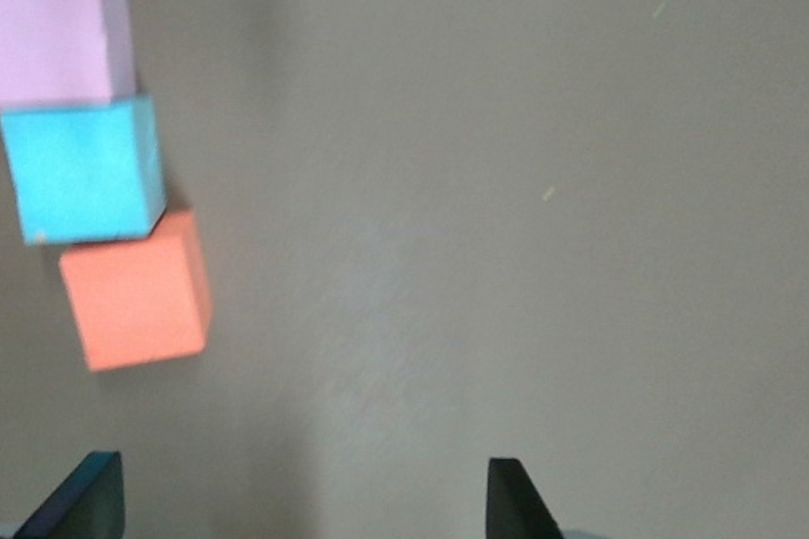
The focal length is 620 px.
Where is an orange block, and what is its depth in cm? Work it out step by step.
Pixel: (139, 291)
Edges: (127, 242), (152, 360)
Size in the image = √((152 - 127)² + (360 - 242)²) = 121 px
Physical size ≈ 6.3 cm
Distance = focal length · physical size / size in the image = 620 · 6.3 / 121 = 32.3 cm
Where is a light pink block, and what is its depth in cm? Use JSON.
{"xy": [43, 15], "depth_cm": 26.5}
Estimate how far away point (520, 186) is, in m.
0.377
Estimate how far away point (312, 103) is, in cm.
34.6
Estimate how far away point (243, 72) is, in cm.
33.6
